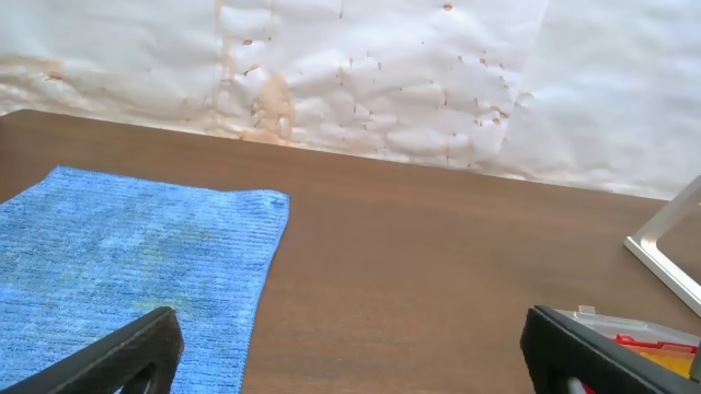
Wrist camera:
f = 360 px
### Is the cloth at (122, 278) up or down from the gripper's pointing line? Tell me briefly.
Go down.

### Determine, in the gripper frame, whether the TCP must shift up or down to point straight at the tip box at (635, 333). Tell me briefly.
Go down.

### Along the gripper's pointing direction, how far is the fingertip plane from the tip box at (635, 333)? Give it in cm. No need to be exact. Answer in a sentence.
The axial distance from the jaws to the tip box at (635, 333) is 19 centimeters.

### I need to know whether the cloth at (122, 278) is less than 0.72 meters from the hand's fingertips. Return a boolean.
True

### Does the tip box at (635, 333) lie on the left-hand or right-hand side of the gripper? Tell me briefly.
The tip box at (635, 333) lies to the gripper's right.

